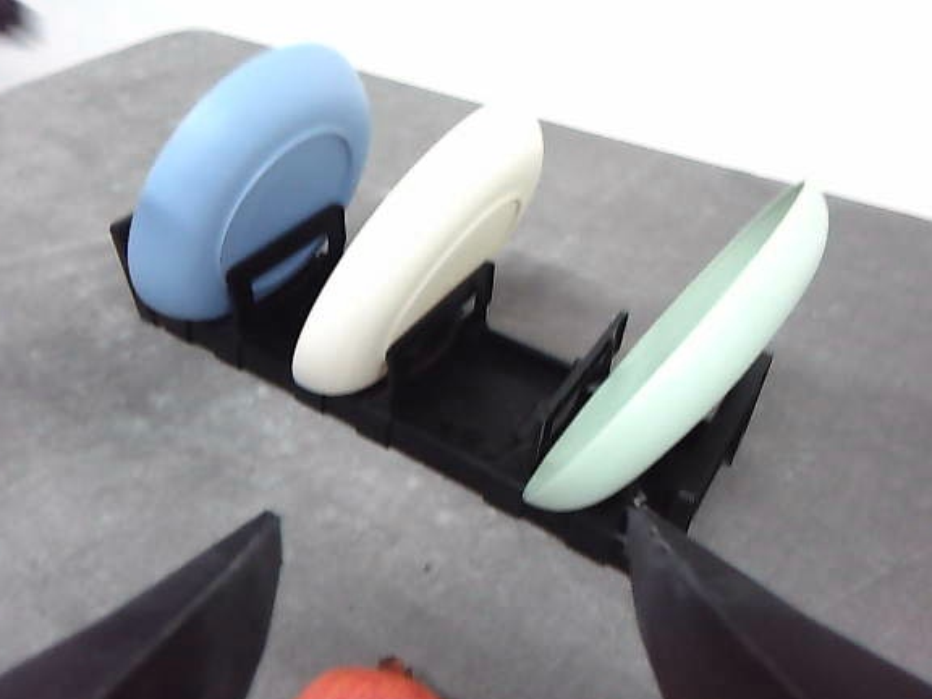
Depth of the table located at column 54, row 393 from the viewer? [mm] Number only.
473

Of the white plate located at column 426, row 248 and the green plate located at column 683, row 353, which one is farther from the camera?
white plate

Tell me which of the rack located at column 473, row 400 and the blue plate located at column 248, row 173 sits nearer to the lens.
blue plate

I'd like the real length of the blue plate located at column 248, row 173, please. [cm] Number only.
18.1

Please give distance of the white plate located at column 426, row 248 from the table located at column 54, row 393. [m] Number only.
0.289

